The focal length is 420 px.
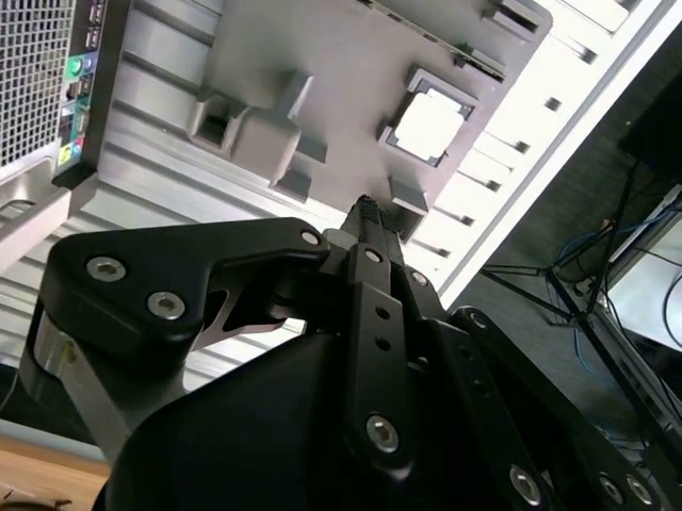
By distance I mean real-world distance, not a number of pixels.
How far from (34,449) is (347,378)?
3.514 ft

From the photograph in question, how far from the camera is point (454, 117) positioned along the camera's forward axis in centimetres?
32.3

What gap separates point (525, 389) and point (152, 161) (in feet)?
1.186

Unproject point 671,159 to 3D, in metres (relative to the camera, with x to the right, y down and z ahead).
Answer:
(0.824, -0.234, 1.035)

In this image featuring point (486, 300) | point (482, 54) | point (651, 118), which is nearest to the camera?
point (482, 54)

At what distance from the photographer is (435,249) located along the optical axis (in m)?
0.416

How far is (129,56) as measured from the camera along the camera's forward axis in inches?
12.84

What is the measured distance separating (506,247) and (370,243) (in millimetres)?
1359

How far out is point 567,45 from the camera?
0.315 meters

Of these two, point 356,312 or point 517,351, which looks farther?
point 517,351

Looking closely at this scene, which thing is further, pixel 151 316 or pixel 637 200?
pixel 637 200

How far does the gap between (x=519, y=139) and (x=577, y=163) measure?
1.029 m

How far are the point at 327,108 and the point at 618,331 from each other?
41.42 inches

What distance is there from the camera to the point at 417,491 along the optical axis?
0.063 meters

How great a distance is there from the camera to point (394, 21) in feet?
0.996

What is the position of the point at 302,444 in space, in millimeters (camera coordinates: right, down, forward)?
(-6, 29, 63)

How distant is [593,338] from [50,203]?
113.1 centimetres

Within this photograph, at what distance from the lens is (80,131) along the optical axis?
326mm

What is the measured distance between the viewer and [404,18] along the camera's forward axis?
290 millimetres

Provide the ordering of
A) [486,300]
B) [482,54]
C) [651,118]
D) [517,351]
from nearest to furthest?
[517,351] < [482,54] < [651,118] < [486,300]

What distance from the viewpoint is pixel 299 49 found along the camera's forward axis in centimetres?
31.5

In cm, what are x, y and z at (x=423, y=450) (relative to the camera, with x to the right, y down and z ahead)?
(1.4, 3.4, 7.2)

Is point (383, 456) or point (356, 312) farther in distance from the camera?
point (356, 312)
